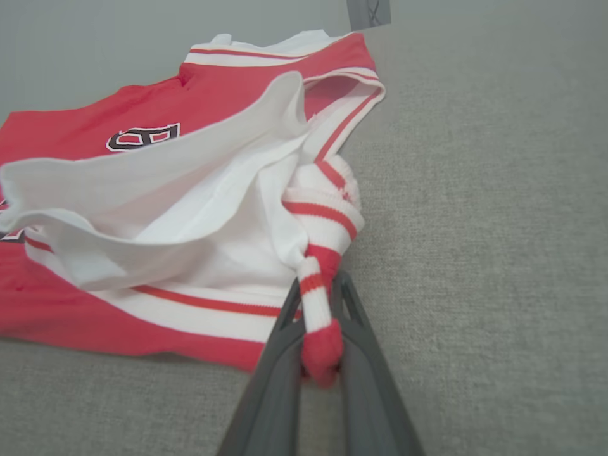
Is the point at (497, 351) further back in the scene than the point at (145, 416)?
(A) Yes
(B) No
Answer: (B)
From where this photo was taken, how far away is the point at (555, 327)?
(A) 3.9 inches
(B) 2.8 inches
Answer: (A)
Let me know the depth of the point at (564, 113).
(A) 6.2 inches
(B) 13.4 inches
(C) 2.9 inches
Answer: (A)
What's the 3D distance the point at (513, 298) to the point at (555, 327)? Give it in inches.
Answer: 0.6 inches
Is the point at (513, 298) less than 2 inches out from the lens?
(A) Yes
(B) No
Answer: (B)
